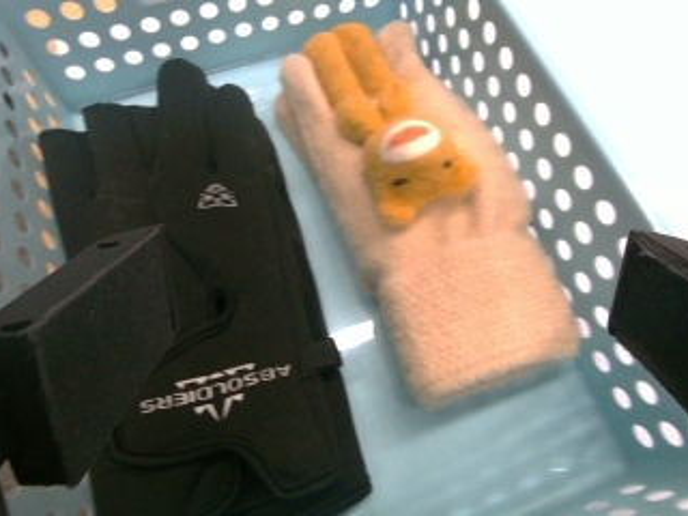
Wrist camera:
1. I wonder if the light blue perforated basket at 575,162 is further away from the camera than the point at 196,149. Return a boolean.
False
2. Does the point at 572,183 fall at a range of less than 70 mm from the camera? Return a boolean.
False
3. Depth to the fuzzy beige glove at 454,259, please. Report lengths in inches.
7.0 in.
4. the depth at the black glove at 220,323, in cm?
17.4 cm.
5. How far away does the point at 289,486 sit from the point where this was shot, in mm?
160 mm.
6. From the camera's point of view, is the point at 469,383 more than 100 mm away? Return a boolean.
True
